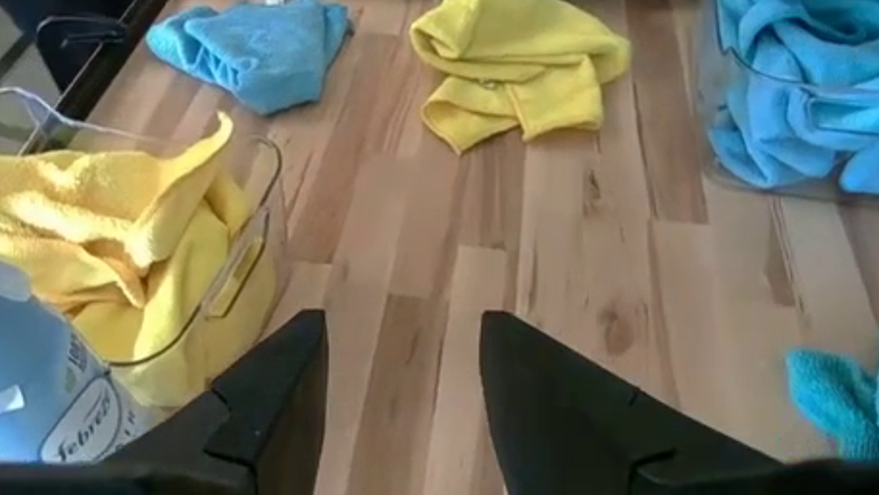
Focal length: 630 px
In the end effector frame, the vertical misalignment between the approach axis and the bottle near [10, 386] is 6.9 cm down.
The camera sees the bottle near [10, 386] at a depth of 21.7 cm.
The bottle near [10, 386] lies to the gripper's left.
